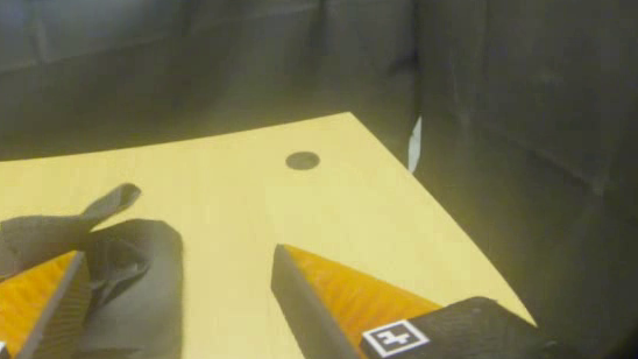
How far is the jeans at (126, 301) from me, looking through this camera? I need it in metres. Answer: The jeans at (126, 301) sits about 0.301 m away.
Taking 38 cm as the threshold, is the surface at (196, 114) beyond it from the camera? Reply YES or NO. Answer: YES.
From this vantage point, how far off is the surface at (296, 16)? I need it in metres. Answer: The camera is 0.692 m from the surface at (296, 16).
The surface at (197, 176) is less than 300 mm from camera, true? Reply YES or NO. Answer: NO.
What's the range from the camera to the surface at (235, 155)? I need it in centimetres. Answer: Approximately 58.2 cm.
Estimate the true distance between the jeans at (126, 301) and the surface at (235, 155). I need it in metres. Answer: About 0.337 m apart.
